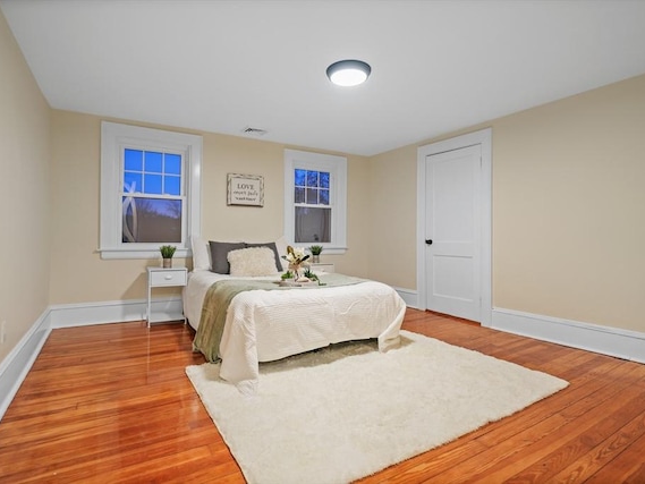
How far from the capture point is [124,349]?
289 cm

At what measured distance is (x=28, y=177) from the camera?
2564 millimetres

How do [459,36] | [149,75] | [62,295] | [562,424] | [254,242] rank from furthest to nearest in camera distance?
[254,242], [62,295], [149,75], [459,36], [562,424]

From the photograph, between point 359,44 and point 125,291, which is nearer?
point 359,44

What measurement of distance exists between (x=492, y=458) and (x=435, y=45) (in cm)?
249

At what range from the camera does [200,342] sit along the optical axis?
2.79 meters

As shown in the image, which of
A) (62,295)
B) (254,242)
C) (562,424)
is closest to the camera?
(562,424)

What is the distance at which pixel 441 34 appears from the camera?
231 cm

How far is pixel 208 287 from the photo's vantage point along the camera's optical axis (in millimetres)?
3031

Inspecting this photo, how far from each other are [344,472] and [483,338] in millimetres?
2550

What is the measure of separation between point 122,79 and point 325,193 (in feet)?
10.5

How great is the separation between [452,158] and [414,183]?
0.66 m

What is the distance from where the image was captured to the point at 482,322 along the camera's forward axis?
4.01m

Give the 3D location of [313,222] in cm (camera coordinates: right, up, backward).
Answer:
(-15, 30, -535)

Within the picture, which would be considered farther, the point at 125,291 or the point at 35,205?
the point at 125,291

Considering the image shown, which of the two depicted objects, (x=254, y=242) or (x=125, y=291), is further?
(x=254, y=242)

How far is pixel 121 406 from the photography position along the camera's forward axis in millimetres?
1927

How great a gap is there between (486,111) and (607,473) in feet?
10.7

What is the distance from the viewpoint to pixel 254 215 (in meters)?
4.63

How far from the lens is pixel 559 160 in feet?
11.1

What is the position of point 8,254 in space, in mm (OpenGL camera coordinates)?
(-1994, -79, -2081)

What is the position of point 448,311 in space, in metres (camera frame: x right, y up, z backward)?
(1.59, -0.88, -4.46)

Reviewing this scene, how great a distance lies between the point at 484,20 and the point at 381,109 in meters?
1.50
